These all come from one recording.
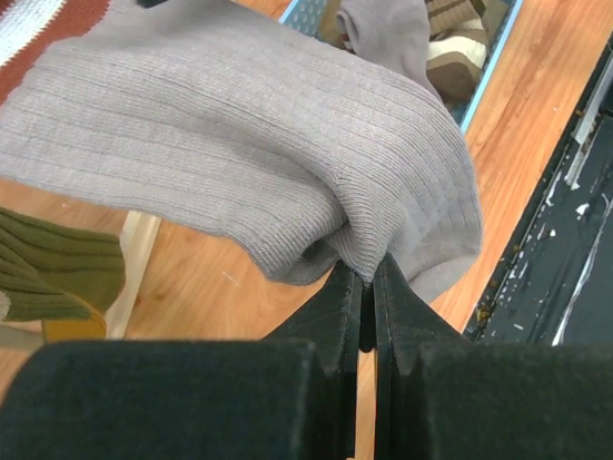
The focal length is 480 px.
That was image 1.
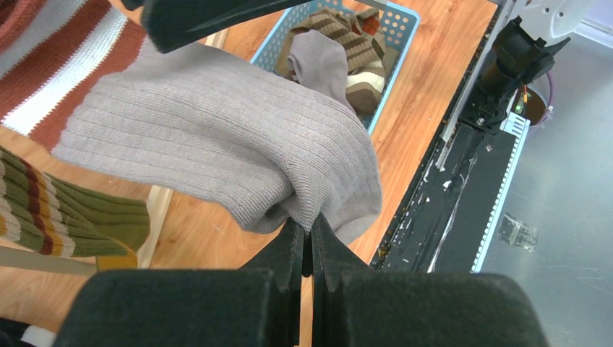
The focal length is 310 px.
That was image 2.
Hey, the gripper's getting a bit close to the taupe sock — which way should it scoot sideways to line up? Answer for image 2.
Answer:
left
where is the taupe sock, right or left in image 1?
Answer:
left
